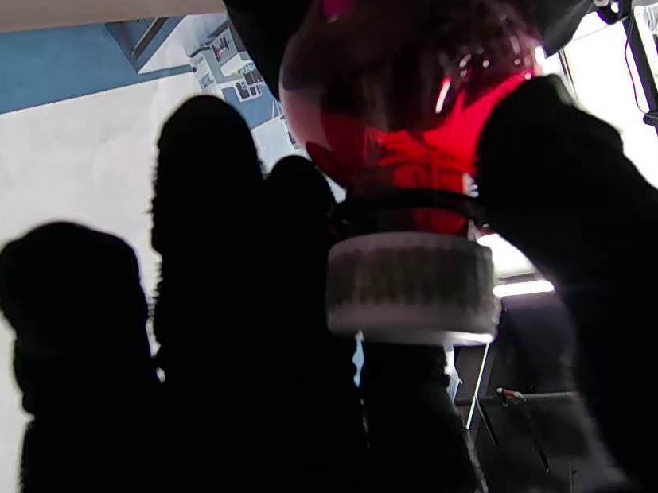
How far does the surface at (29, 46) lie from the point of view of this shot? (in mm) 505
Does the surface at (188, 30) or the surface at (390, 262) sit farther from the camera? surface at (188, 30)
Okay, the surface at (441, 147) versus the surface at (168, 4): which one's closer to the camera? surface at (441, 147)
